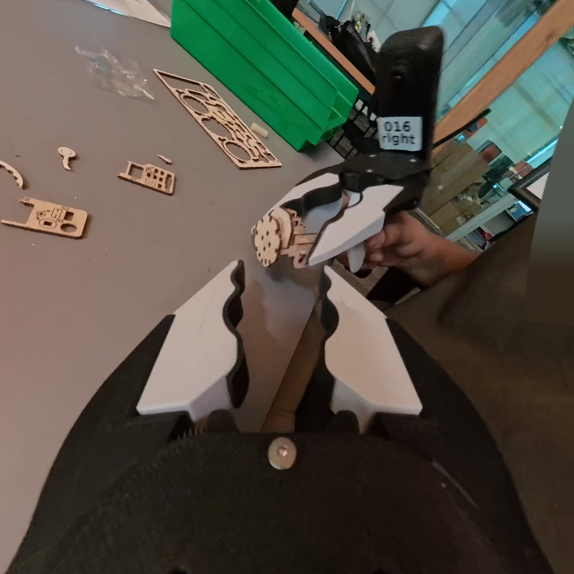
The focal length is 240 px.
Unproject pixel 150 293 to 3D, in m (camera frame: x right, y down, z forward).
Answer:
(-0.086, 0.004, 0.152)

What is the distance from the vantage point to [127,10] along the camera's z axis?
1.131 ft

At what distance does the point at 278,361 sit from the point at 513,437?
0.141 m

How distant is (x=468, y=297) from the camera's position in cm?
22.9

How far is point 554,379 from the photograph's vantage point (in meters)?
0.140

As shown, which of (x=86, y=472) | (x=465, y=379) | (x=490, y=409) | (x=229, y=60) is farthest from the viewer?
(x=229, y=60)

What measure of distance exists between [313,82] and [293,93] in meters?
0.033

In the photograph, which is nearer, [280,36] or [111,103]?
[111,103]

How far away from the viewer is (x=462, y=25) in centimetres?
395.2

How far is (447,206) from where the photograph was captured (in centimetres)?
366.6

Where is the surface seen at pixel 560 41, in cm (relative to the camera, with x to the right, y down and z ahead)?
(394.5, -355.4, 352.2)

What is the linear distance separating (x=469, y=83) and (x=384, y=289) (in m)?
5.537

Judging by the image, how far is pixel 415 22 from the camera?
168.41 inches

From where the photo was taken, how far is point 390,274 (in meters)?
0.363

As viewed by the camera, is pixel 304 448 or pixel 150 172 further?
pixel 150 172

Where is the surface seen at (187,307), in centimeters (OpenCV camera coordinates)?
(-4.0, 0.8, 9.6)

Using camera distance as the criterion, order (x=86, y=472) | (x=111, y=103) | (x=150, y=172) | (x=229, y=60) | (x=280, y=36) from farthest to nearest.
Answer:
1. (x=229, y=60)
2. (x=280, y=36)
3. (x=111, y=103)
4. (x=150, y=172)
5. (x=86, y=472)

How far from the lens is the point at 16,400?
0.325 feet

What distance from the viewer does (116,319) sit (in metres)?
0.135

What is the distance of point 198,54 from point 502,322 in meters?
0.532

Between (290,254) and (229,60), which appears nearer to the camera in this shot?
(290,254)

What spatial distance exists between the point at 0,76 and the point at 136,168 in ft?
0.338

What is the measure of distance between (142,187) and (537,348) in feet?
0.997
